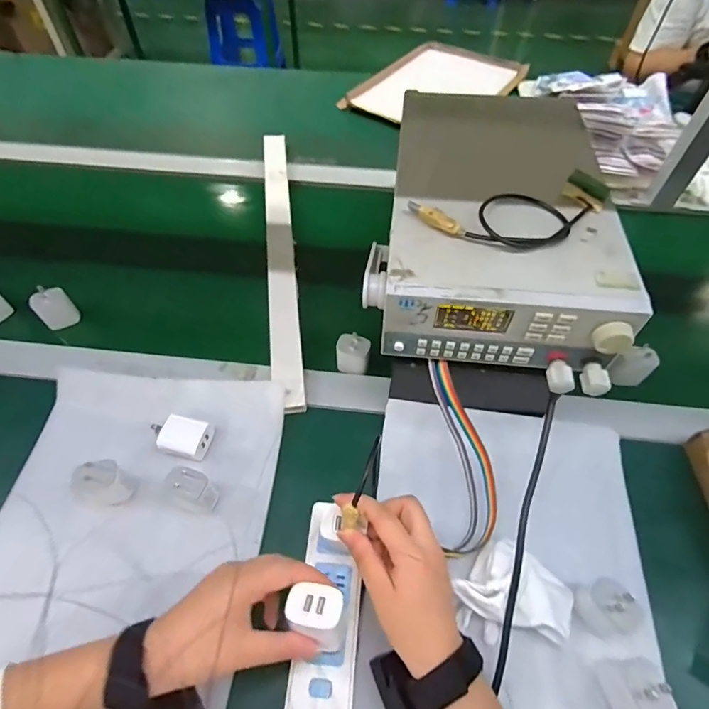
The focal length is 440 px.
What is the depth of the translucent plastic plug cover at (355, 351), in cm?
55.7
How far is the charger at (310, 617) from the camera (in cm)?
33.5
